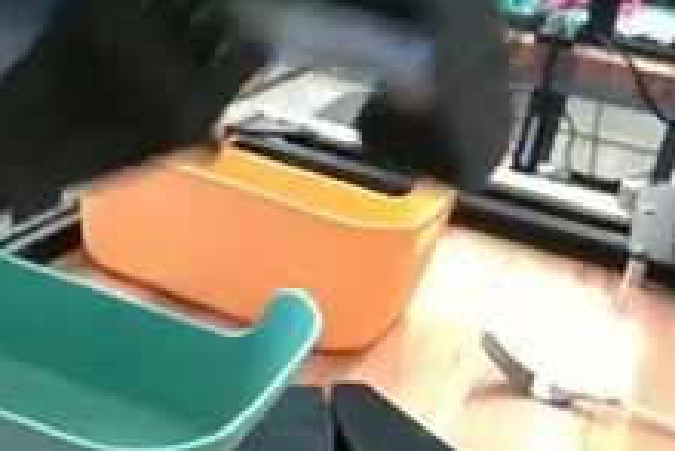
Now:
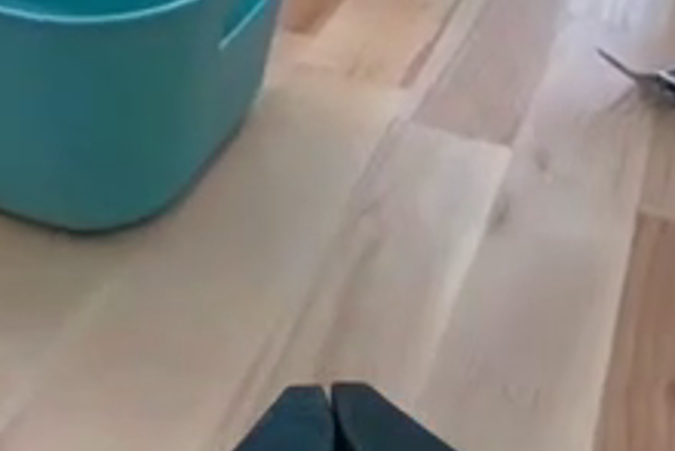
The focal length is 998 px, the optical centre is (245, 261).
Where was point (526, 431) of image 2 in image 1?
out of view
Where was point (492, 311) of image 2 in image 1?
out of view
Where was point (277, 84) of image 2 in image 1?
out of view
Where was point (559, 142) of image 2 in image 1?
out of view
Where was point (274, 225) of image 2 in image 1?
out of view
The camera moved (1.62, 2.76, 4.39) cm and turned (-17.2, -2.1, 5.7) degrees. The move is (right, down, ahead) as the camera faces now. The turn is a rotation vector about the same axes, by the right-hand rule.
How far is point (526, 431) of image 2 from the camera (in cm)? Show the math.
In image 1: out of view, so can't triangulate
Depth by eye: about 24.6 cm
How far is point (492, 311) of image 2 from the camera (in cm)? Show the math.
In image 1: out of view, so can't triangulate
Depth by eye: about 27.8 cm
